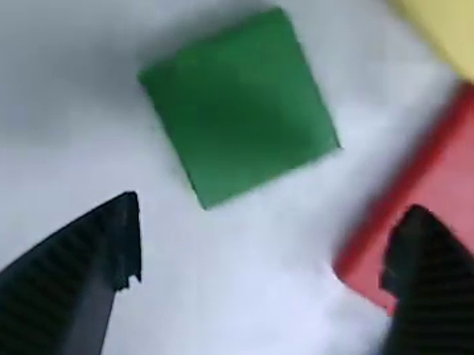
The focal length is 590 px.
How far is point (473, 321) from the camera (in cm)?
8.9
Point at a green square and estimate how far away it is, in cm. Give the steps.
Position in the image: (240, 107)
Edge pixels: (207, 34), (274, 177)
Apparent size = √((274 - 207)² + (177 - 34)²) = 158 px
Actual size ≈ 3.7 cm
Depth = focal length · actual size / apparent size = 590 · 3.7 / 158 = 13.8 cm
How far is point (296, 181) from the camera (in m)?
0.147
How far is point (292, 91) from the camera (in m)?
0.134
